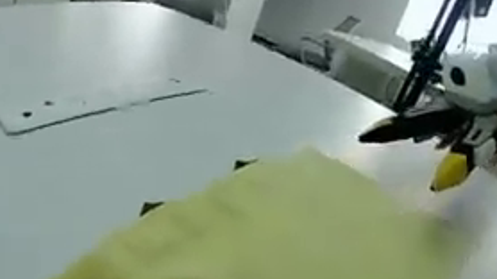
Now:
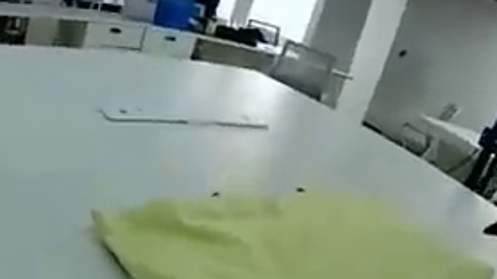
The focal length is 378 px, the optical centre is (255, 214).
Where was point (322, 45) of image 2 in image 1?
out of view
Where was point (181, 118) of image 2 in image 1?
[106, 107]
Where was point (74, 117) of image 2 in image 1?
out of view
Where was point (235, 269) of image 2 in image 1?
out of view
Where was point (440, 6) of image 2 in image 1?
out of view
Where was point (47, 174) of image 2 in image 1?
out of view
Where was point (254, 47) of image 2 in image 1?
out of view
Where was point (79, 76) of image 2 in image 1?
out of view
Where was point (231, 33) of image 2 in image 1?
out of view
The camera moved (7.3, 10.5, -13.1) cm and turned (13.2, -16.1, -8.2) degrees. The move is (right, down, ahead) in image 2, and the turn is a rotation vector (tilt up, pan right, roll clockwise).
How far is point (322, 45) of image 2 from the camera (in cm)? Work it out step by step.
Match in image 1: out of view, so can't triangulate
Depth ~ 417.3 cm
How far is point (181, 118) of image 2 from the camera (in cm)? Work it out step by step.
Match in image 1: (106, 107)
Lens distortion: too large to triangulate
Depth ~ 53.8 cm
